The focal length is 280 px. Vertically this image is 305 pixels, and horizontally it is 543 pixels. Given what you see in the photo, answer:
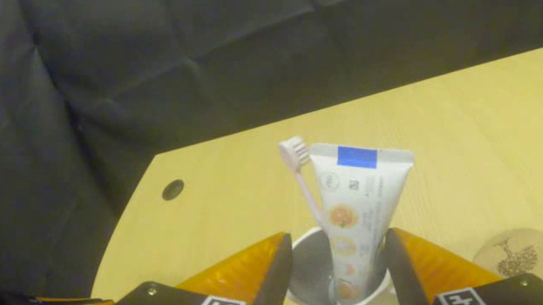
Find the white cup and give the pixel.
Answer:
(314, 270)

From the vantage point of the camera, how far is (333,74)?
1.828 ft

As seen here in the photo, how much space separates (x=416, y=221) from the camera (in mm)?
253

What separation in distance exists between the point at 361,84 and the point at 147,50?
1.819 feet

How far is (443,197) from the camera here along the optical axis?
10.10 inches

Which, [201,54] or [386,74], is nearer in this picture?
[386,74]

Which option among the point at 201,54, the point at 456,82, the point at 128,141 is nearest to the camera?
the point at 456,82

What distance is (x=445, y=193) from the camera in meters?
0.259

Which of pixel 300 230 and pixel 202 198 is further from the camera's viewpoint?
pixel 202 198

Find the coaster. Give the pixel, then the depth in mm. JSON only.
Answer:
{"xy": [518, 255], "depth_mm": 160}

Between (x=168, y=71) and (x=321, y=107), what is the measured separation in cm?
41.2

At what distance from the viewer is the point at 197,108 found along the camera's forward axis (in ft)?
2.433

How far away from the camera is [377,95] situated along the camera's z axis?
469 millimetres

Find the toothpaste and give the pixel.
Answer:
[358,210]

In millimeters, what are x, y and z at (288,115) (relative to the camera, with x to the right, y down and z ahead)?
(39, -102, 669)

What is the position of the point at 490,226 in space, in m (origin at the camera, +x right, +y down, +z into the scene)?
(0.206, 0.088, 0.201)

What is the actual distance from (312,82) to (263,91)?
121mm

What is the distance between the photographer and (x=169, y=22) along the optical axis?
22.72 inches

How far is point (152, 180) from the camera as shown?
578 millimetres

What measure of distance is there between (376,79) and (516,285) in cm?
54.1
